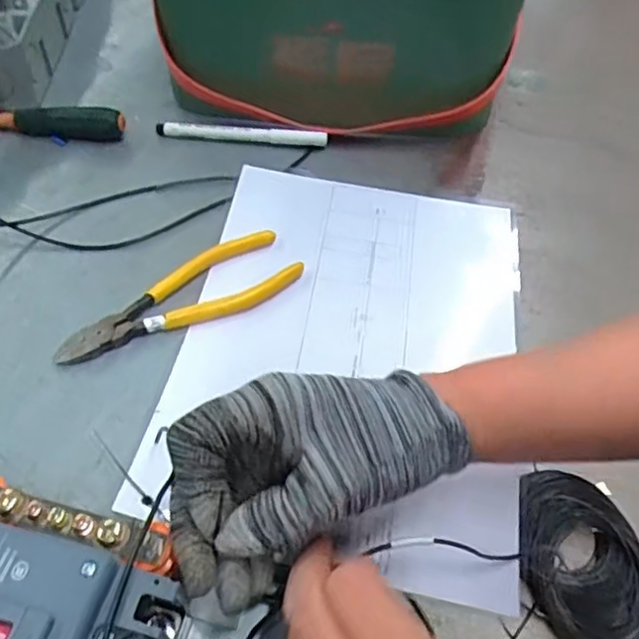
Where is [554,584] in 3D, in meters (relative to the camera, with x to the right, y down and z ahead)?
(0.333, 0.376, 0.896)

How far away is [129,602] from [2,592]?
0.144 feet

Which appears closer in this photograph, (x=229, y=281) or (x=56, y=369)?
(x=56, y=369)

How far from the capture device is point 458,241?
0.472 m

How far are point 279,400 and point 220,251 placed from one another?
0.624 feet

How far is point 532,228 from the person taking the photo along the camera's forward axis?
4.586 ft

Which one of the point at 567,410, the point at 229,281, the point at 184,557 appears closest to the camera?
the point at 184,557

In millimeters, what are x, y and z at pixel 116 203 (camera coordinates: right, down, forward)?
(-149, -85, 464)

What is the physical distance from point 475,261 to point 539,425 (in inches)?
7.72

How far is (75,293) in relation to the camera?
1.369ft

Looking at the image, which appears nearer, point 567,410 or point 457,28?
point 567,410

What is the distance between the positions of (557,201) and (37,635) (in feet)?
4.641

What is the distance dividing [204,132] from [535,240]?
3.418ft

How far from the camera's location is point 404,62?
0.520m

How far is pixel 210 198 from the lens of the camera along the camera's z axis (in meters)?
0.480

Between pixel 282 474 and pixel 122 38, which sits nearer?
pixel 282 474

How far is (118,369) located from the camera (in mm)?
381

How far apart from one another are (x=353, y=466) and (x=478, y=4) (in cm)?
37.3

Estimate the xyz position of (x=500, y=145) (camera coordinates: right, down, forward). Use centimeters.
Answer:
(41.6, -40.0, 145.1)

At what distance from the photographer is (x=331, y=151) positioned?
1.711 feet

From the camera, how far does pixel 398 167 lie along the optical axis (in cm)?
52.3

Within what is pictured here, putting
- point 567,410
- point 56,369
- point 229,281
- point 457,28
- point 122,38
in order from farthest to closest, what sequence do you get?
1. point 122,38
2. point 457,28
3. point 229,281
4. point 56,369
5. point 567,410

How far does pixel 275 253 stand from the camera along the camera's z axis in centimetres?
44.8
